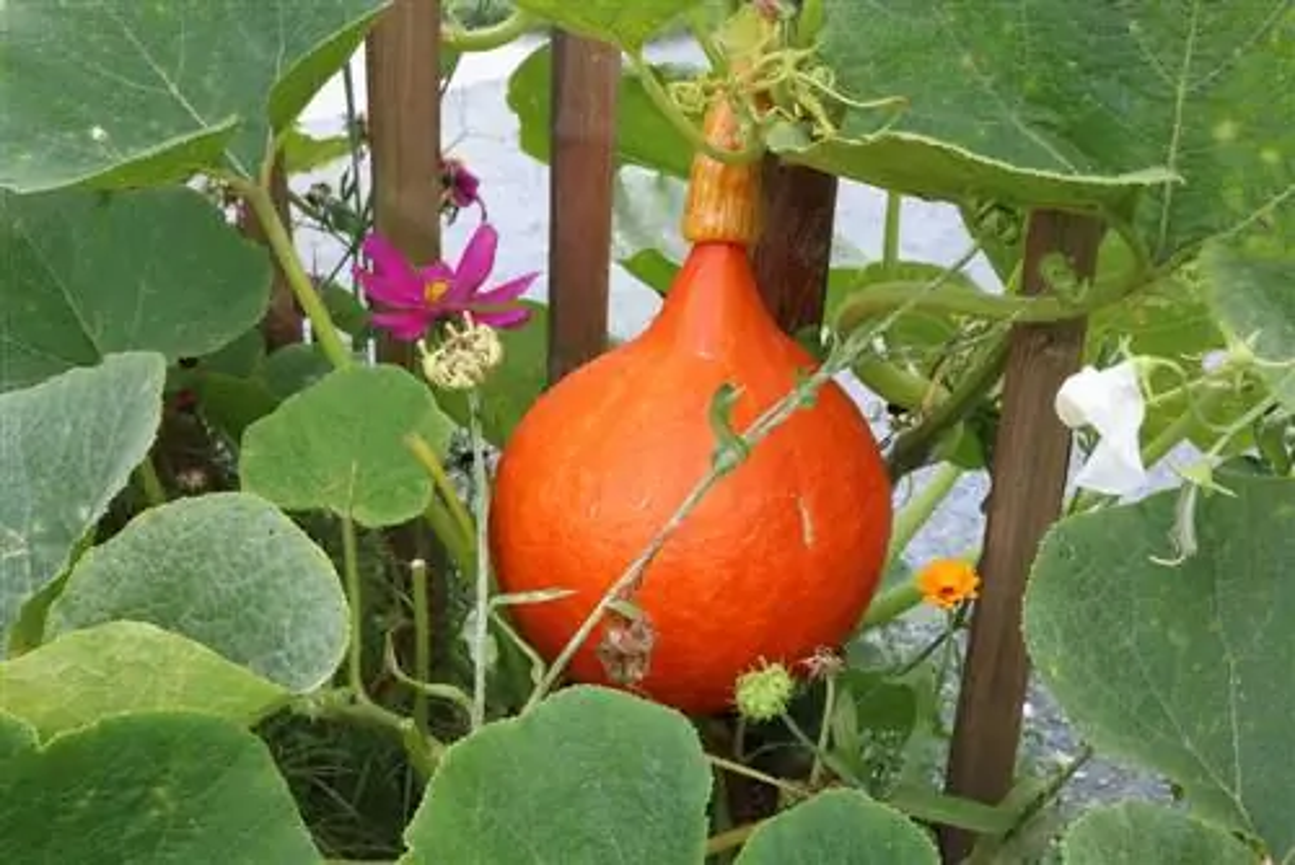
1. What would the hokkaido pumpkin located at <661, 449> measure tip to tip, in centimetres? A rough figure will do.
Approx. 25 centimetres
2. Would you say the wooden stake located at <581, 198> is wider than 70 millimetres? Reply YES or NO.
NO
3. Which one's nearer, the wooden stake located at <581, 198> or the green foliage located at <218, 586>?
The green foliage
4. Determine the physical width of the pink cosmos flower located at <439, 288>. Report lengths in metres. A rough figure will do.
Approx. 0.08 metres
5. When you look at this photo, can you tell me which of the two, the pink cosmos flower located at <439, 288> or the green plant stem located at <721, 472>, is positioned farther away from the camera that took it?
The pink cosmos flower
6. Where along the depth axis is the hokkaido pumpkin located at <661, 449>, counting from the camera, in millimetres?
Approx. 1181 millimetres
